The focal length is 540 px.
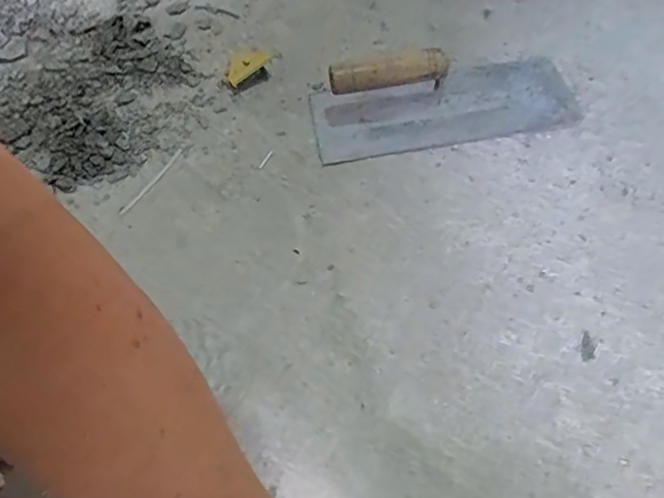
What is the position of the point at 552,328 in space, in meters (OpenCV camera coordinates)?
(0.191, 0.069, 0.468)

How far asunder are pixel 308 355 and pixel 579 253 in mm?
270

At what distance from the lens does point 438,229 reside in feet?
1.71

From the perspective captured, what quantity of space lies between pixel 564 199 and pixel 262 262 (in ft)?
1.00

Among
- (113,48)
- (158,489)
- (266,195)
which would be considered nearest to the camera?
(158,489)

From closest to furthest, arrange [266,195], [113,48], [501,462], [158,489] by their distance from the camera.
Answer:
[158,489]
[501,462]
[266,195]
[113,48]

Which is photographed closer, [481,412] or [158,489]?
[158,489]

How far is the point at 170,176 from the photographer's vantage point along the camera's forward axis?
569mm

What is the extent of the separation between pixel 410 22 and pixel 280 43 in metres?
0.17

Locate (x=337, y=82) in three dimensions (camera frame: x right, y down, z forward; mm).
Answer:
(6, -165, 536)

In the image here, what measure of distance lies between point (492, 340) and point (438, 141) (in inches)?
9.03

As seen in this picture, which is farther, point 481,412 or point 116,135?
point 116,135

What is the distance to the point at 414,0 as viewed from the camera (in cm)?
71.7

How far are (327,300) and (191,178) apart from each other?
20.3 centimetres

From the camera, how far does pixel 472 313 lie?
1.561 feet

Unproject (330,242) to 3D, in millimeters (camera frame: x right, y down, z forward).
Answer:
(-1, -6, 522)

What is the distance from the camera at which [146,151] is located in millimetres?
577

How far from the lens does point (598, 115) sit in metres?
0.59

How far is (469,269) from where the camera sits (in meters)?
0.50

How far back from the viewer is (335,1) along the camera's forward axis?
0.73 metres

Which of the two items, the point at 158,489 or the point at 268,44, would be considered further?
the point at 268,44

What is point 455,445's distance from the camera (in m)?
0.42

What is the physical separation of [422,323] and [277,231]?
0.17m
